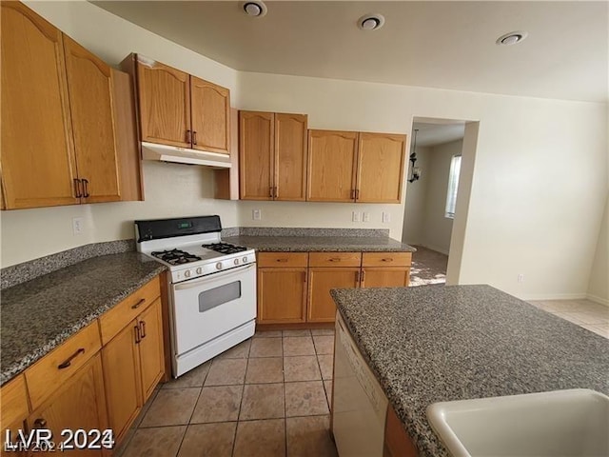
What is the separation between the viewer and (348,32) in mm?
1955

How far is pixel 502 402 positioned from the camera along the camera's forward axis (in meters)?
0.65

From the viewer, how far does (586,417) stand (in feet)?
2.17

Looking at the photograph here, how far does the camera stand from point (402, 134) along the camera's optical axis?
8.69ft

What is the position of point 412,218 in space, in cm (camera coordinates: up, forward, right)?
(27, 690, 293)

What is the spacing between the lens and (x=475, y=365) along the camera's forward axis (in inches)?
31.6

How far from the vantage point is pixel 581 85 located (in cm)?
270

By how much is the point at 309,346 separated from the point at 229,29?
2.78 metres

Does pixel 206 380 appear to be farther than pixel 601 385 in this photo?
Yes

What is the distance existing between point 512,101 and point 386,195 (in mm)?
2027

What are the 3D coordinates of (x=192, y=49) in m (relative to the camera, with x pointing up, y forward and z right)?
(1.62, 2.30, -1.01)

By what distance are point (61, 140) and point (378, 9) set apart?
6.70 feet

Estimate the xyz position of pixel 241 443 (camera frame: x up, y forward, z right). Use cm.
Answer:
(-125, 148, -37)

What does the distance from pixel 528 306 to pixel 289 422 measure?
1.52 metres

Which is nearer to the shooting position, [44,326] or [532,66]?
[44,326]

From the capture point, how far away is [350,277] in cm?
253

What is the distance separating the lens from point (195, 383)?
6.25 ft

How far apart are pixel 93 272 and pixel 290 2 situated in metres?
2.12

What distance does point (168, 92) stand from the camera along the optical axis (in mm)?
1893

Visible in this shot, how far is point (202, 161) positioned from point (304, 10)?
4.25ft

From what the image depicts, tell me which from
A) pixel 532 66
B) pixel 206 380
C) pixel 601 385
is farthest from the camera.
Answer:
pixel 532 66

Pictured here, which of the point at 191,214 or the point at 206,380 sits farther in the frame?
the point at 191,214

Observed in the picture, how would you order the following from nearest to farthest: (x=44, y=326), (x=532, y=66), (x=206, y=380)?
(x=44, y=326), (x=206, y=380), (x=532, y=66)
